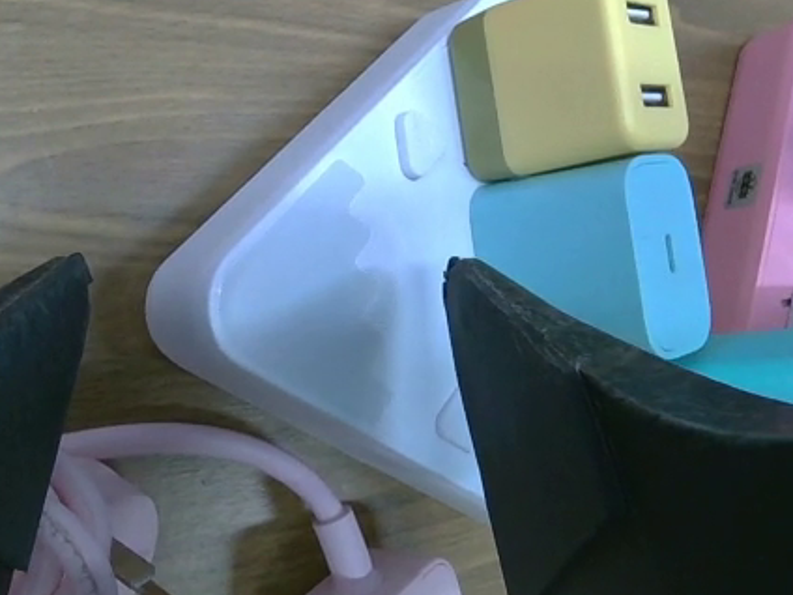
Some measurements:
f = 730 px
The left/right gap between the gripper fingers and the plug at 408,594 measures 32 millimeters to the right.
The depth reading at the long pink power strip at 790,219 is 236 millimeters.
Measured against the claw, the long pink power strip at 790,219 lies right.
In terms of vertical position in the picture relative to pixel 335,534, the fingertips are further up.
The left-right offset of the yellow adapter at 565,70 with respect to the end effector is 64 millimeters to the right.
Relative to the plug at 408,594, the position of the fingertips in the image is higher.
